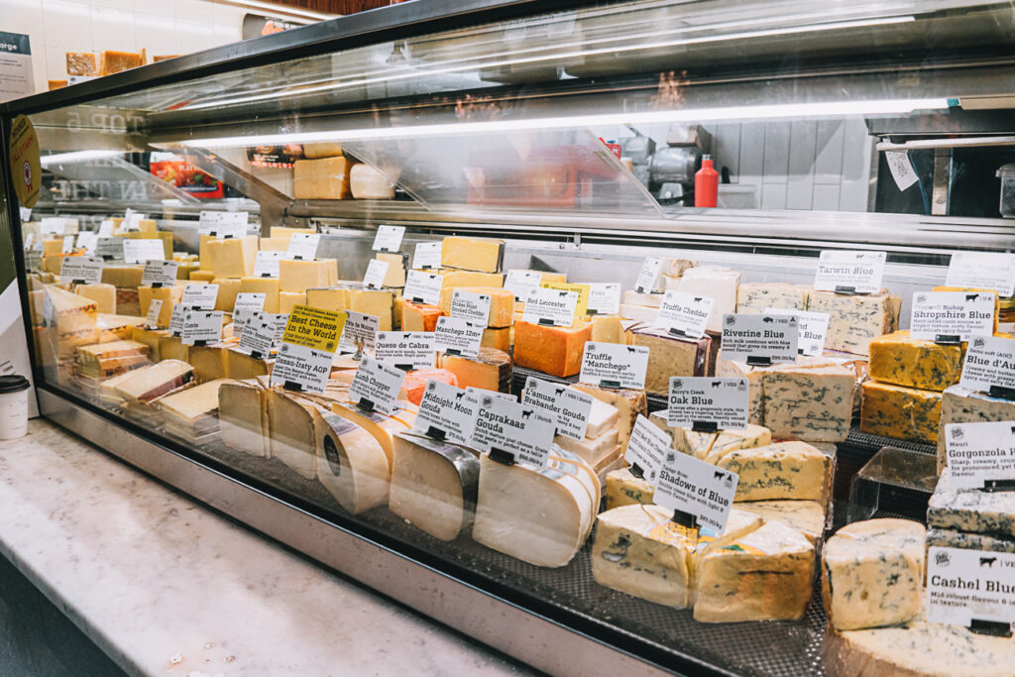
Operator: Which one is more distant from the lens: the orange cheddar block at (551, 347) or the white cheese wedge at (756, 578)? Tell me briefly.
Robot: Farther: the orange cheddar block
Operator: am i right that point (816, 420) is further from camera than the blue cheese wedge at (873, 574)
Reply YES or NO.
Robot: YES
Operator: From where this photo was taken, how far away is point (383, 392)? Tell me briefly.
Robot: Around 115.3 centimetres.
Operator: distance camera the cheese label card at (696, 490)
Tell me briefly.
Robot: Somewhere near 89.2 centimetres.
